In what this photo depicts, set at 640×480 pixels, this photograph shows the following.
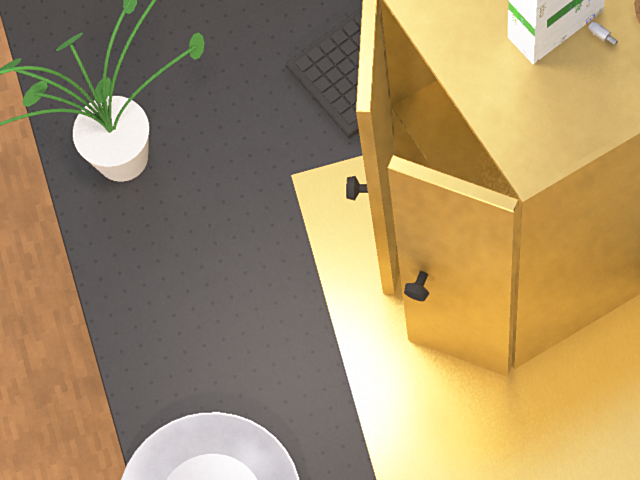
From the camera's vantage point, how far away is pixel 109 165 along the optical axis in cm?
247.1

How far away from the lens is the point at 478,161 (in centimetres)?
222.4

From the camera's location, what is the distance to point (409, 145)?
7.816 feet

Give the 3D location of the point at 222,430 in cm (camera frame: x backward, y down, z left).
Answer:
(-241.9, 22.6, 11.6)

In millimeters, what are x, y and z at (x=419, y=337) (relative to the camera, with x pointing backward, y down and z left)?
(-2421, 116, -118)

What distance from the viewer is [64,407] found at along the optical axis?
10.710ft

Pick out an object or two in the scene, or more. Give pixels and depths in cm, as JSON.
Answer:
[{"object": "plug", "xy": [602, 33], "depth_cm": 195.4}]

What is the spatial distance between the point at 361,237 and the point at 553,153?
0.605 metres

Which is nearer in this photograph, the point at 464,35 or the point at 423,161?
the point at 464,35

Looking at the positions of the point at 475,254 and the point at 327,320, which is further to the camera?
the point at 327,320

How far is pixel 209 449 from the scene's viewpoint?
7.941ft

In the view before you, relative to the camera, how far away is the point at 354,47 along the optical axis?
2575 millimetres

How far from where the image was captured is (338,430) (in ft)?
7.948

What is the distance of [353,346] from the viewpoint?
8.056ft

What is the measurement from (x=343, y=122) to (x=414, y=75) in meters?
0.338

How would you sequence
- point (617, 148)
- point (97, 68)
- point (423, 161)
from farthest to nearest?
point (97, 68) → point (423, 161) → point (617, 148)

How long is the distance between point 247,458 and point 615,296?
0.475 m

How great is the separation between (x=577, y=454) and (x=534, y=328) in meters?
0.175
